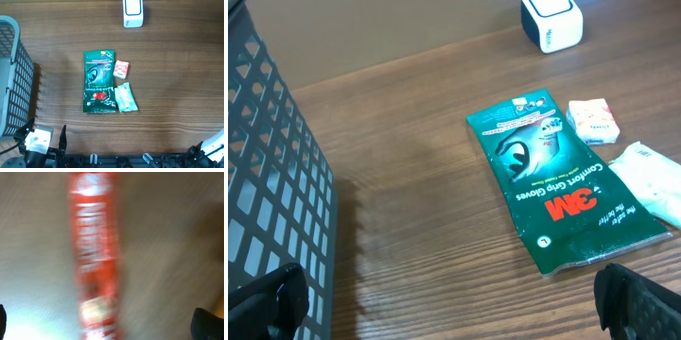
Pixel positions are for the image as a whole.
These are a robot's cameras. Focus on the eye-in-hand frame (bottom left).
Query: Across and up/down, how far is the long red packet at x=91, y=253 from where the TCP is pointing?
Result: That's 0.2 inches left and 0.3 inches up.
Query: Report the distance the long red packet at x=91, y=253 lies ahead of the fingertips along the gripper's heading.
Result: 2.1 inches ahead.
